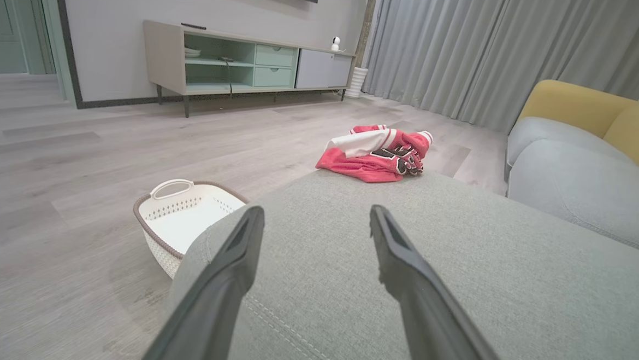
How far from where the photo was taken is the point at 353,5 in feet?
10.100

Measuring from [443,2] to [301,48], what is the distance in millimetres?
2228

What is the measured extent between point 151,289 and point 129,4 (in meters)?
1.695

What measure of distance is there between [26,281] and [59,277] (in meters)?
0.065

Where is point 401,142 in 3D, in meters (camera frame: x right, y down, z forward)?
(0.145, -0.066, 0.477)

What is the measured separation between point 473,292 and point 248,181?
3.181 ft

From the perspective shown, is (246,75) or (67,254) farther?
(246,75)

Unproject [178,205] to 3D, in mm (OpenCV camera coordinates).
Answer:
(-388, 72, 722)

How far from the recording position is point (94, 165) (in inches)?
39.18

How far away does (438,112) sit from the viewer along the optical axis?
11.793 feet

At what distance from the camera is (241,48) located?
6.184 feet

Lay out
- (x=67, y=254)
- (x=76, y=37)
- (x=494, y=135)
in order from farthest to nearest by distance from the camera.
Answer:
(x=494, y=135) → (x=76, y=37) → (x=67, y=254)

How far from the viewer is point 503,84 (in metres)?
3.130

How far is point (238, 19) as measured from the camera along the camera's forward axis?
2.059 meters

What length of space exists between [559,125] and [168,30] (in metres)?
2.629

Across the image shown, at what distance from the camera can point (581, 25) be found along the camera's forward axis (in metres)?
2.633

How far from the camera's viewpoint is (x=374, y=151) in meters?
0.476

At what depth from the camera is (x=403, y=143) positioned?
0.482 m

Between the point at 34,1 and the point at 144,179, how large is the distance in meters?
2.089

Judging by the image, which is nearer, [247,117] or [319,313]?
[319,313]

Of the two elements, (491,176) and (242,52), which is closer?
(491,176)

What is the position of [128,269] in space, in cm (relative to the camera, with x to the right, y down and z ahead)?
(-46.4, 21.6, 61.8)

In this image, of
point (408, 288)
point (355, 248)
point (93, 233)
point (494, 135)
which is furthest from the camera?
point (494, 135)
